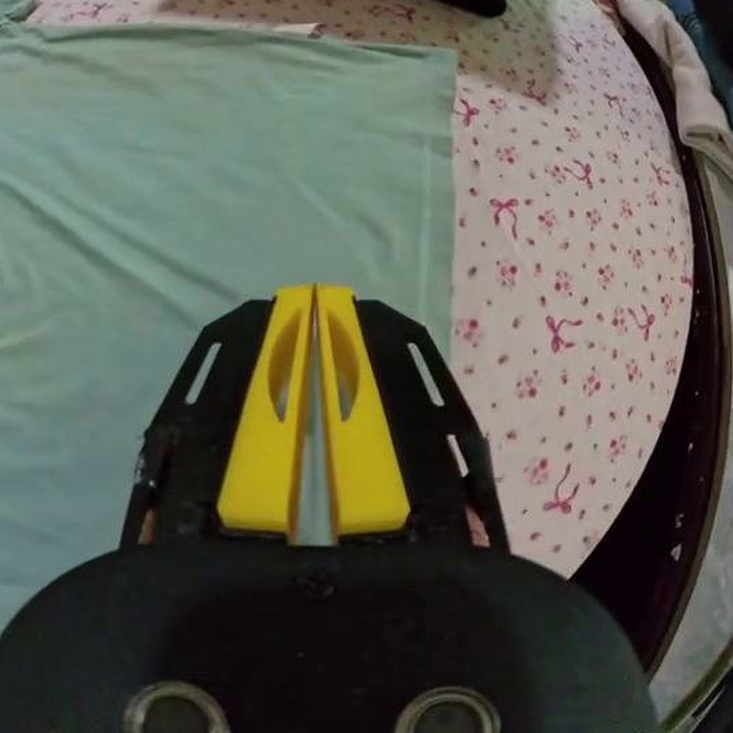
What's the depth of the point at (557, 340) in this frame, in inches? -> About 10.2in.
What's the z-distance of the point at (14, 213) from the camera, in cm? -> 18.5cm from the camera.
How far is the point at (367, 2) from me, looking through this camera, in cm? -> 26.4cm, roughly.
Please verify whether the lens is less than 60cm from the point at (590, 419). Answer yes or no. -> yes
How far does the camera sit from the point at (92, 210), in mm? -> Estimated at 199mm.
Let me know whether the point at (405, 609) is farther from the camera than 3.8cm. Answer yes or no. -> yes
